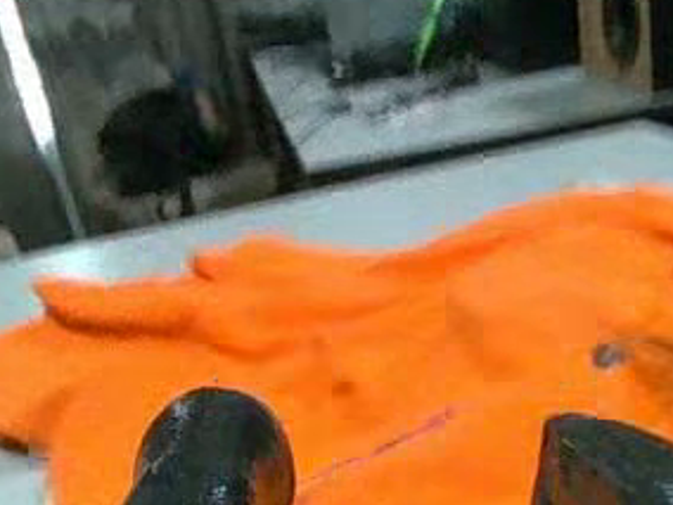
Estimate the true distance between the point at (536, 235) and the point at (579, 437). Answer in a sentence.
Answer: Taking depth into account, the point at (536, 235) and the point at (579, 437) are 41.0 centimetres apart.
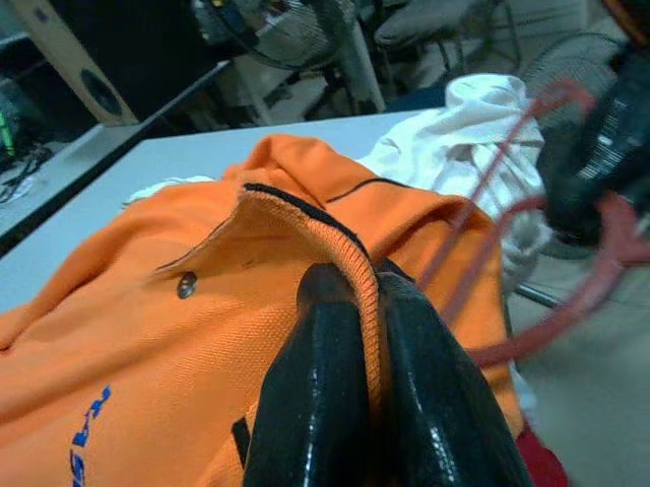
Estimate the true distance between the point at (373, 193) and the point at (189, 226). Answer in a sentence.
Answer: Taking depth into account, the point at (373, 193) and the point at (189, 226) are 14.3 centimetres apart.
